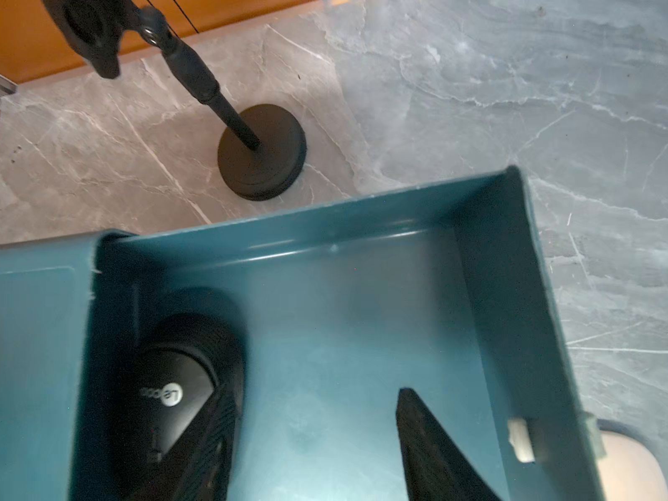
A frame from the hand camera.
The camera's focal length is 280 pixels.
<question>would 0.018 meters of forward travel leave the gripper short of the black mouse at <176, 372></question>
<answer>yes</answer>
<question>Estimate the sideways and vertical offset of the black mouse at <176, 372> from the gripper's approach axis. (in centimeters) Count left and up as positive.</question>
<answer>[7.2, -2.2]</answer>
